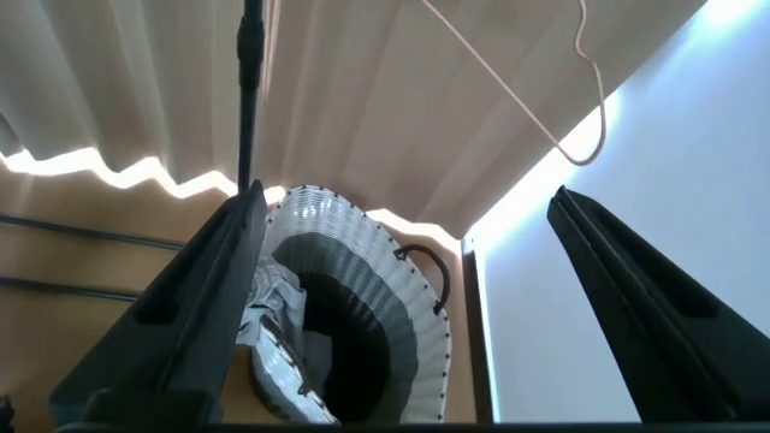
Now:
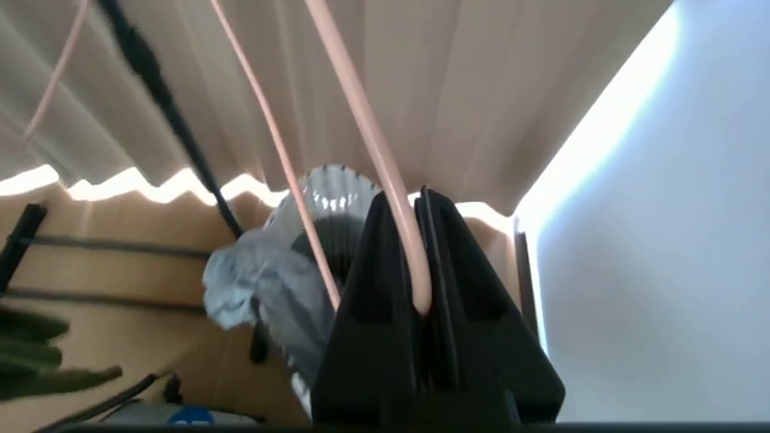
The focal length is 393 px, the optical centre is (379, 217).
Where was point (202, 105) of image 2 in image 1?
[202, 96]
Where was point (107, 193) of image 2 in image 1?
[54, 169]
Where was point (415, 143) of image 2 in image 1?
[387, 166]
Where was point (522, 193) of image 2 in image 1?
[473, 221]
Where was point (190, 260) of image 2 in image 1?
[154, 250]
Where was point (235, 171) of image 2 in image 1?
[207, 167]
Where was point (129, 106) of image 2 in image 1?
[122, 83]
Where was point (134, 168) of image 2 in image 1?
[92, 149]
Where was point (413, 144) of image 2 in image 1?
[385, 167]
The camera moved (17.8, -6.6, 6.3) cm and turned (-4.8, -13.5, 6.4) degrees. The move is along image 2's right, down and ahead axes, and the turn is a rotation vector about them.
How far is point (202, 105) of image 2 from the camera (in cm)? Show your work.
In image 1: (202, 96)
Lens distortion: small
Without the rotation = (202, 96) rotated by (4.8, 13.5, -6.4) degrees = (288, 85)
Parallax in x = 288 − 202 = 86 px
Pixels from centre = 288 − 379 = -91 px
Depth = (focal length × move right − pixels from centre × move ahead) ÷ parallax = (393 × 17.8 − (-91) × 6.3) ÷ 86 = (6995.4 − (-573.3)) ÷ 86 = 7568.7 ÷ 86 = 88.0 cm
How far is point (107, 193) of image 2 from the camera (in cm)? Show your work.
In image 1: (54, 169)
Lens distortion: small
Without the rotation = (54, 169) rotated by (4.8, 13.5, -6.4) degrees = (180, 172)
Parallax in x = 180 − 107 = 73 px
Pixels from centre = 180 − 379 = -199 px
Depth = (focal length × move right − pixels from centre × move ahead) ÷ parallax = (393 × 17.8 − (-199) × 6.3) ÷ 73 = (6995.4 − (-1253.7)) ÷ 73 = 8249.1 ÷ 73 = 113.0 cm
